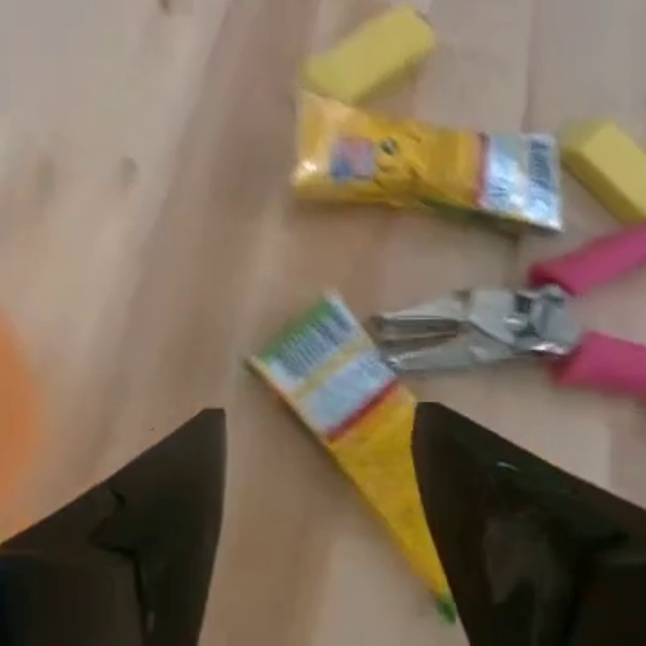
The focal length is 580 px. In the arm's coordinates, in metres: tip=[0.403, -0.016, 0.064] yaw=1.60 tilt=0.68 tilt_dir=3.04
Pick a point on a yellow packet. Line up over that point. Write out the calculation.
Yellow packet: pixel (354, 417)
Where the gripper would land: (281, 466)
Gap right in the picture ≈ 0.019 m
Gap up in the picture ≈ 0.012 m
Picture right, in the arm's axes = (cos(yaw), sin(yaw)) = (cos(1.60), sin(1.60)) = (-0.029, 1.000)
Picture up, in the arm's axes = (-sin(yaw), cos(yaw)) = (-1.000, -0.029)
Move = gap right × picture right + gap up × picture up = 0.019 × (-0.029, 1.000) + 0.012 × (-1.000, -0.029) = (-0.013, 0.019) m
Goal = tip + move = (0.403, -0.016) + (-0.013, 0.019) = (0.390, 0.003) m
Length of the move = √((-0.013)² + 0.019²) = 0.023 m
Lined up before the move (within 0.02 m)? 0.023 ≥ 0.02, so no
